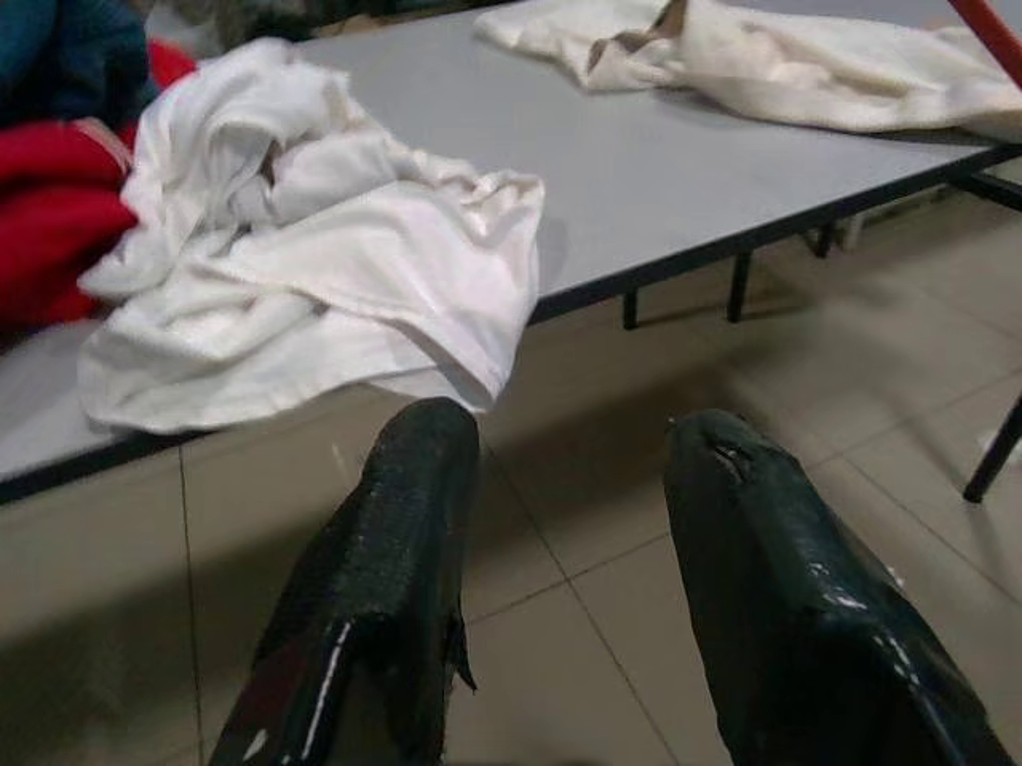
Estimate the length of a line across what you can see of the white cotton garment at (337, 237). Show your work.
True size ≈ 22.8 cm
Edges: (126, 234), (534, 241)
Size in the image = √((534 - 126)² + (241 - 234)²) = 408 px
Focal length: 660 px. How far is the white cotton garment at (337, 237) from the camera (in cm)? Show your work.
Depth = focal length · true size / size in the image = 660 · 22.8 / 408 = 36.9 cm
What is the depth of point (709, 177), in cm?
43.2
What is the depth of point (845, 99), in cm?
49.0
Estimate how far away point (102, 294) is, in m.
0.338
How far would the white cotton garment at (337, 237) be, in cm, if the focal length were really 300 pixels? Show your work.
Depth = focal length · true size / size in the image = 300 · 22.8 / 408 = 16.8 cm
